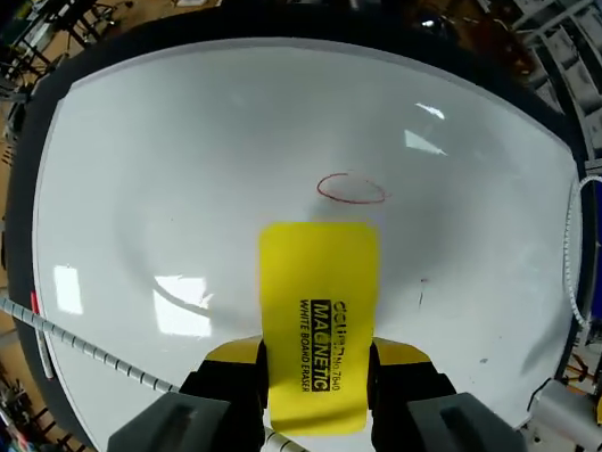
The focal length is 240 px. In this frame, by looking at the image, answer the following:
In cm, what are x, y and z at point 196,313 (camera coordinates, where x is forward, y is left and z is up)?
(17.0, 8.5, -6.9)

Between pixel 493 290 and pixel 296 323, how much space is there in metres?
0.233

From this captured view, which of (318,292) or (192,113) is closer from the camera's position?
(318,292)

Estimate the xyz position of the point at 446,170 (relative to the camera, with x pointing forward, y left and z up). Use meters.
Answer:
(0.189, -0.134, 0.053)

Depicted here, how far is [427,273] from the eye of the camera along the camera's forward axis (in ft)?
0.603

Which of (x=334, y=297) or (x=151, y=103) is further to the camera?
(x=151, y=103)

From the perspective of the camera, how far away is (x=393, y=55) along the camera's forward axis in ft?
0.625

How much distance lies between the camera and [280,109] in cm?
18.1

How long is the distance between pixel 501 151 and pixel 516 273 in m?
0.145

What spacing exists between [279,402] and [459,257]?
19.4 cm

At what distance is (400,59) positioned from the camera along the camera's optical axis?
0.626 ft

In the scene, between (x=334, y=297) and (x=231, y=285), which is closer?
(x=334, y=297)

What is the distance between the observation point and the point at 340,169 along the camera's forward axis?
182mm

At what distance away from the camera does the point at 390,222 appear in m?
0.183

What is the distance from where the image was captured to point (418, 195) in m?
0.186

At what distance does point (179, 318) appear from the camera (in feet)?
0.555

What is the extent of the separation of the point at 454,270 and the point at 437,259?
2.5 centimetres

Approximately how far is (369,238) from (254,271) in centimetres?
10.9

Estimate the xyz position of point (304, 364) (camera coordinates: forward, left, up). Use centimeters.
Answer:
(8.3, -0.1, -5.4)

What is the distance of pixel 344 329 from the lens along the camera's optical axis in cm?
8.4

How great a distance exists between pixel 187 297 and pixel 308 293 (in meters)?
0.130
